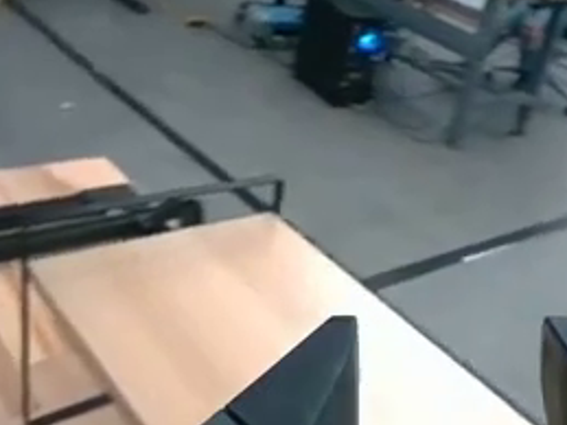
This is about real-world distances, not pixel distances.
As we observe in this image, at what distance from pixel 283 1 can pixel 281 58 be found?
0.627 metres

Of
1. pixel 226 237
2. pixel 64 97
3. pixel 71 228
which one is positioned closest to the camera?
pixel 226 237

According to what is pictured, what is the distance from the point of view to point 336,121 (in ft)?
11.825

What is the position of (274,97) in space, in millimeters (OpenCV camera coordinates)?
(-29, -591, 3741)

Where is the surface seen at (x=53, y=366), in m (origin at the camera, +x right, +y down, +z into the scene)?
(-0.188, 0.130, 0.633)

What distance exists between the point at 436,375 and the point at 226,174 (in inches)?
98.32

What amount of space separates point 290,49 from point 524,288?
2498mm

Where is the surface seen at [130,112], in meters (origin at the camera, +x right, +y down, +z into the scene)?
(-0.651, -0.435, 3.274)

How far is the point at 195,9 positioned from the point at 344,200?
248.3 centimetres

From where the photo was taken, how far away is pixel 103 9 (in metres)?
4.564

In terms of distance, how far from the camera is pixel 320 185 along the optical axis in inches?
116.82

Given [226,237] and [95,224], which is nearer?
[226,237]

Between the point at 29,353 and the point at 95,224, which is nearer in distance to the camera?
the point at 29,353

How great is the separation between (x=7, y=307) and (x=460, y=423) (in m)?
0.449

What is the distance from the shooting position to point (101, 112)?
10.584 ft

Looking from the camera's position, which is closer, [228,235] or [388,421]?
[388,421]

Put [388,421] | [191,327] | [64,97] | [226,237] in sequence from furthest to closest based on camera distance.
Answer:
[64,97]
[226,237]
[191,327]
[388,421]

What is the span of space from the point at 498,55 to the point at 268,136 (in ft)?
4.775

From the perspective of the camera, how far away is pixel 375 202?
9.510 ft

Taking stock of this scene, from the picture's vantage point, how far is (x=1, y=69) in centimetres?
348.2

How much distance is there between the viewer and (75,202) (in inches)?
32.88

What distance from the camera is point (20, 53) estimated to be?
3686 mm

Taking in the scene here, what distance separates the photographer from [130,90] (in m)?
3.506
